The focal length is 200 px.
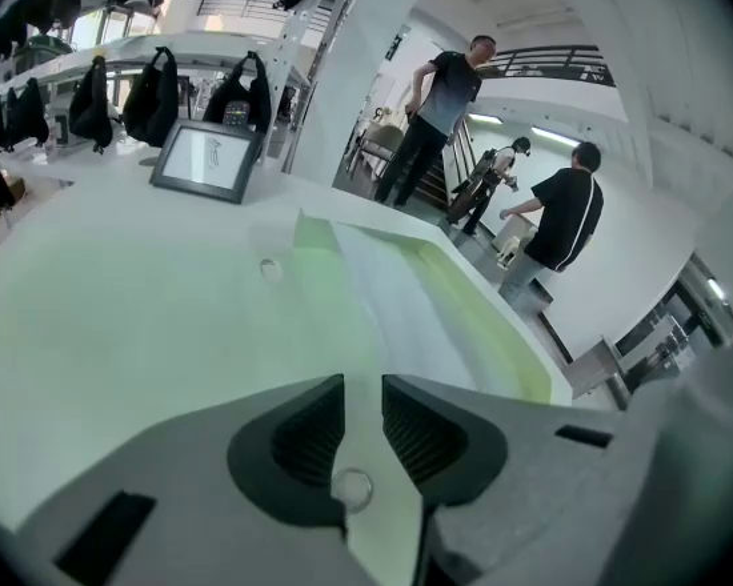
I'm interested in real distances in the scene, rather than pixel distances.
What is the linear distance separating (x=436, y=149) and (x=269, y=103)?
5.162 feet

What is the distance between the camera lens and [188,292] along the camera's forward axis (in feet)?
0.44

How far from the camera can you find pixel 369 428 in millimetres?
137

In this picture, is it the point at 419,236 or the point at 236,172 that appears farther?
the point at 419,236

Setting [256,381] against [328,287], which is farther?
[328,287]

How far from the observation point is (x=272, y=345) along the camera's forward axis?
14.5 centimetres

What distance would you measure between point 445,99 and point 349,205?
5.222ft

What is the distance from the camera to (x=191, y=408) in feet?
0.30

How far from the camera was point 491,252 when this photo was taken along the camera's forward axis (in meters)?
2.71

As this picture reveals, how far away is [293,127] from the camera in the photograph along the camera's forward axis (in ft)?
2.33

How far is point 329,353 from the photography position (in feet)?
0.54

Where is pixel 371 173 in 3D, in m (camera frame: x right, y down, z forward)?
(0.073, -1.699, 2.583)

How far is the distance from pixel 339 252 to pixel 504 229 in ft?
11.85

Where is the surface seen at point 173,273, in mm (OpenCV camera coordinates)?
(-171, -15, 137)

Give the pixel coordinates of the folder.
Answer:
(472,333)

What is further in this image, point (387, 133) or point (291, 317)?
point (387, 133)

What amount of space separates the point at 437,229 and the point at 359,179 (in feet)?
7.47

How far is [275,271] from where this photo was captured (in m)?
0.19
